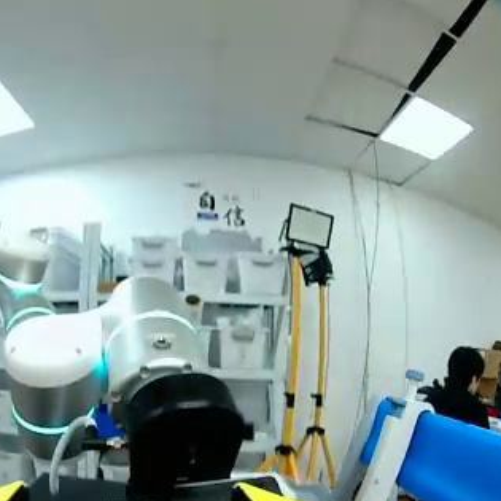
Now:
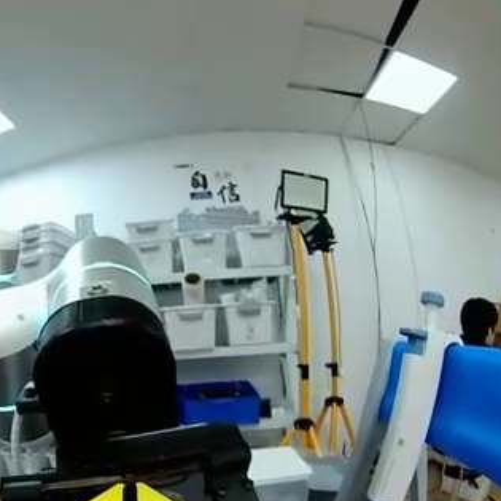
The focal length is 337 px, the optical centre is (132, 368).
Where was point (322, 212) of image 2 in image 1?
[323, 247]
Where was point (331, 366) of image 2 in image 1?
[316, 397]
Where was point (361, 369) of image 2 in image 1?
[344, 401]
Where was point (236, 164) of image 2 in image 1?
[245, 189]
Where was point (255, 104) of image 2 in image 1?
[271, 133]
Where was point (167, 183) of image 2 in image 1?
[176, 200]
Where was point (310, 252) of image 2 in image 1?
[308, 284]
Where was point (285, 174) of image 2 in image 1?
[293, 207]
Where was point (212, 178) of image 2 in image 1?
[220, 201]
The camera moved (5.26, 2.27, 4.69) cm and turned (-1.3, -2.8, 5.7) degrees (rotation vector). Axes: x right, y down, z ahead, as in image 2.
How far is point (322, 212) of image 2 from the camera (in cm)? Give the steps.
Match in image 1: (323, 247)
Lens distortion: too large to triangulate
Estimated depth ~ 141.1 cm
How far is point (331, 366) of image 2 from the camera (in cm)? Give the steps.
Match in image 1: (316, 397)
Lens distortion: too large to triangulate
Estimated depth ~ 168.4 cm
